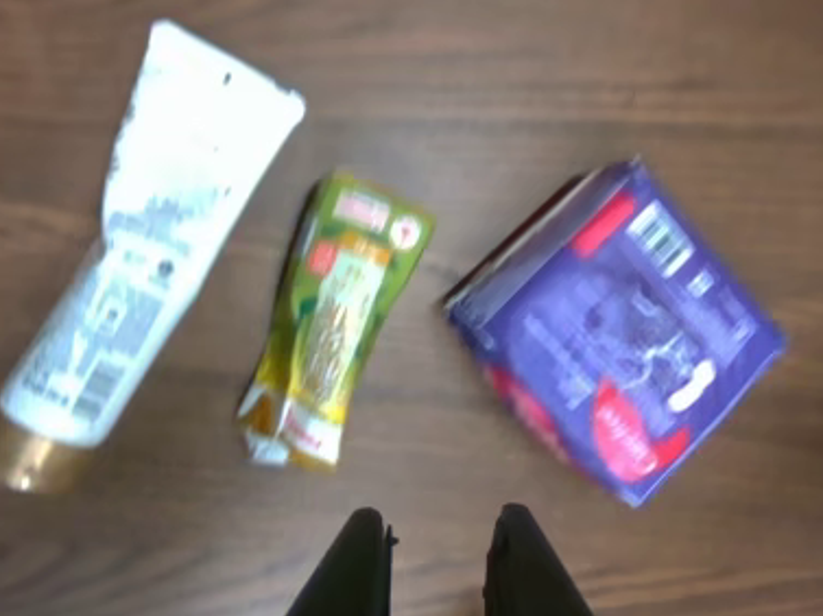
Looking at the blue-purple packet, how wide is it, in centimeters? About 12 centimetres across.
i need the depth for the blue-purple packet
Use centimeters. The camera is 34 centimetres from the blue-purple packet.
